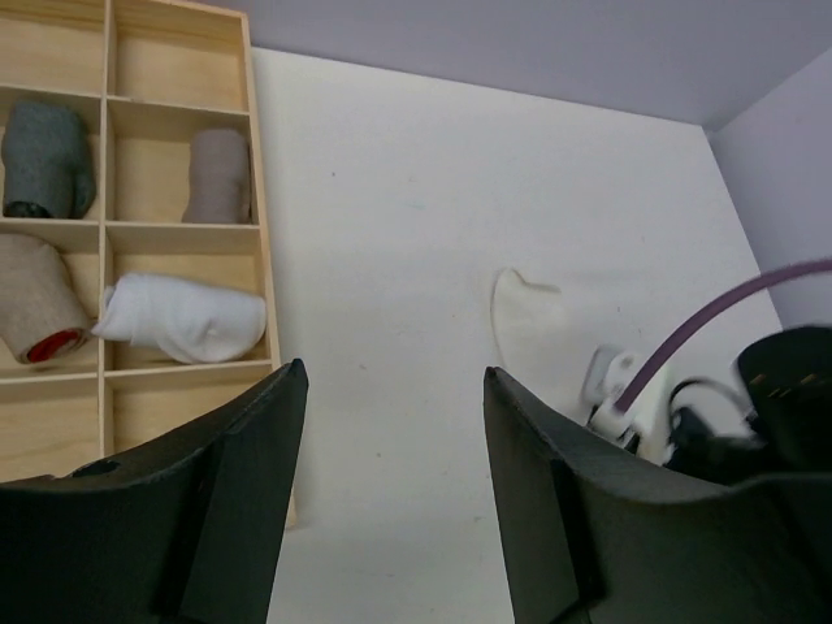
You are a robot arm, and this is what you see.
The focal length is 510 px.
> If a robot asked for the rightmost of the grey roll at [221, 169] and the tightly grey sock at [47, 159] picked the grey roll, did it make a mistake?
no
> Hauling the tightly grey sock at [47, 159] over to the grey roll, which side of the tightly grey sock at [47, 159] is the leading side, left or right?
right
